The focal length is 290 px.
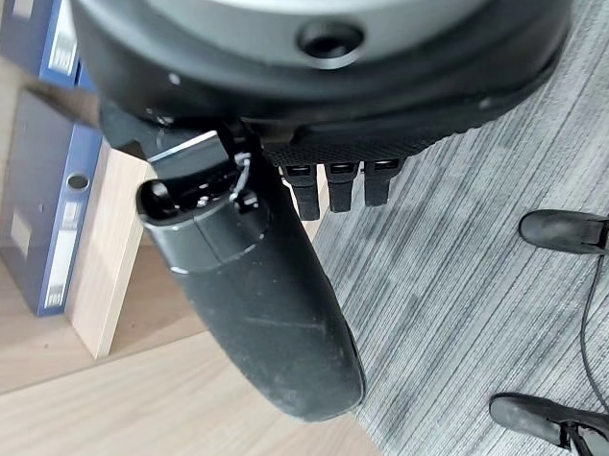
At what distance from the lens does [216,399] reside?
43.3cm

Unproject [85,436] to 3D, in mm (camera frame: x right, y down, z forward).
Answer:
(-248, 237, 317)

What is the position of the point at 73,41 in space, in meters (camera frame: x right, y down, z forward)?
(-0.252, -0.203, 0.319)

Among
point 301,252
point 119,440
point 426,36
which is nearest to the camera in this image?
point 426,36

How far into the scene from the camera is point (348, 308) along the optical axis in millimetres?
718

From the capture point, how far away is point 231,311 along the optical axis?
0.209 ft

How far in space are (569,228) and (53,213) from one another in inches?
30.45

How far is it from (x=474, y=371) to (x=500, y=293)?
0.544 ft

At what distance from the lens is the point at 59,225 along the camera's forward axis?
1.264ft

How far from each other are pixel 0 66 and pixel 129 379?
1.648 ft

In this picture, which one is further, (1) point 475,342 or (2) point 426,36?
(1) point 475,342

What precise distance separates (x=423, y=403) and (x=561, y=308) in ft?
1.077

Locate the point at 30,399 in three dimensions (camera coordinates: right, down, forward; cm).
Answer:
(-30.6, 19.2, 31.1)

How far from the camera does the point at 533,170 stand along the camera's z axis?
1.744ft

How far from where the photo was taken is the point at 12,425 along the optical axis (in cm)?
28.6

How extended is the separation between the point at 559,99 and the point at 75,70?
73.3 centimetres

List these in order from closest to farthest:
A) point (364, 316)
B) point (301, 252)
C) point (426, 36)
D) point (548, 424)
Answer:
1. point (426, 36)
2. point (301, 252)
3. point (548, 424)
4. point (364, 316)

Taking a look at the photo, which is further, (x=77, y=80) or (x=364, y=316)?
(x=364, y=316)

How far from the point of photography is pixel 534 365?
52.1cm

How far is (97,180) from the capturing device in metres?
0.386

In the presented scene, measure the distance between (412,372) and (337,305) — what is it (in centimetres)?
66.9

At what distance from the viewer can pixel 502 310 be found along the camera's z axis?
1.806ft

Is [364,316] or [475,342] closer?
[475,342]
